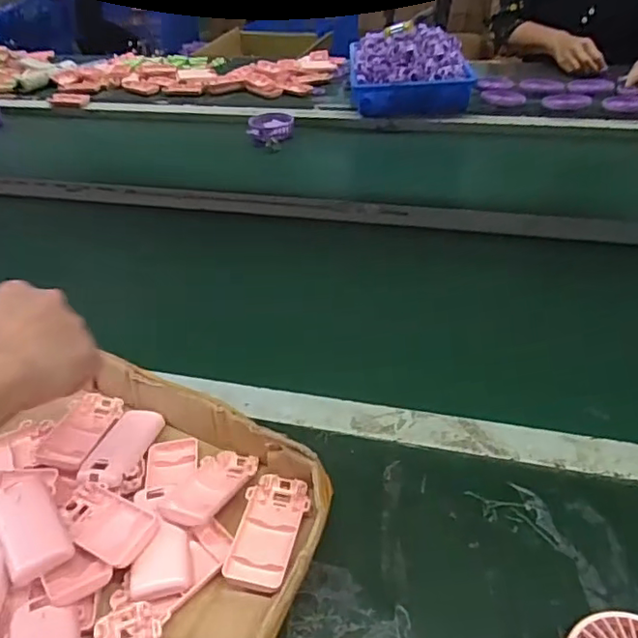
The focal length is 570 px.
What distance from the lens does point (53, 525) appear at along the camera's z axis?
1.450 feet

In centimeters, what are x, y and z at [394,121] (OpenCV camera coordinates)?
(16.0, -41.6, 120.1)

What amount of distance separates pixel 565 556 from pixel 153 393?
15.29 inches

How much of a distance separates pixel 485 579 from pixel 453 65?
109.8 cm

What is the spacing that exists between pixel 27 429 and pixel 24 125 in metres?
1.09

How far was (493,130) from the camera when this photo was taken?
3.895ft

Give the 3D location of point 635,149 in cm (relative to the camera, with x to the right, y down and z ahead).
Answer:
(62.9, -33.7, 113.4)

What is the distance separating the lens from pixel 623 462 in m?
0.51

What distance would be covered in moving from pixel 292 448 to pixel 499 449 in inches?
7.82

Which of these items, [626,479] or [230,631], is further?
[626,479]

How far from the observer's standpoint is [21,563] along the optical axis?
417 mm

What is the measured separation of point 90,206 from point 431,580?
0.89 m

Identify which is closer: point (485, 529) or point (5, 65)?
point (485, 529)

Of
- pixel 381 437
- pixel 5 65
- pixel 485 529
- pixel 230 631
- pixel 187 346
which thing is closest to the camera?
pixel 230 631

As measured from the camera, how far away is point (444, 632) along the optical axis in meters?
0.41

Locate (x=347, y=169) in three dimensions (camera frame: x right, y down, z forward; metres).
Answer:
(0.067, -0.350, 1.337)

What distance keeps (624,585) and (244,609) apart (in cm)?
28.5

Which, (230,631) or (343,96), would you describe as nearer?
(230,631)

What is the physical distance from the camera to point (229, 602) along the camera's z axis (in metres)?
0.42

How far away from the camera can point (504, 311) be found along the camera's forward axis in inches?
34.23

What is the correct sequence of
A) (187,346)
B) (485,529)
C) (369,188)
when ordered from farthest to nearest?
(369,188)
(187,346)
(485,529)

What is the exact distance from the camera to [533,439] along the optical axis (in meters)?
0.53

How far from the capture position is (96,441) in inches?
20.75
